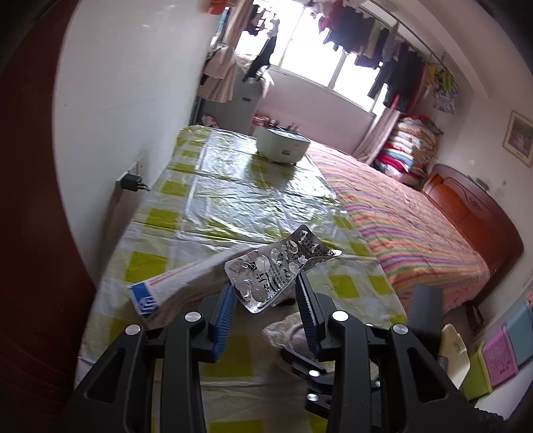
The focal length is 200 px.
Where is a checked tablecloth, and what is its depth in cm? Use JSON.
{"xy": [233, 187], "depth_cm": 50.1}
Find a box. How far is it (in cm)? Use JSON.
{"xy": [173, 283], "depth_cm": 18.6}
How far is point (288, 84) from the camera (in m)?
2.158
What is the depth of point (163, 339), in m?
0.062
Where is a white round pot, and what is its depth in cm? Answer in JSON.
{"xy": [283, 143], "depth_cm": 69.2}
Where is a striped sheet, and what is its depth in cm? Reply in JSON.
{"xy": [416, 226], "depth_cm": 83.8}
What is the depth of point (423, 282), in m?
0.502
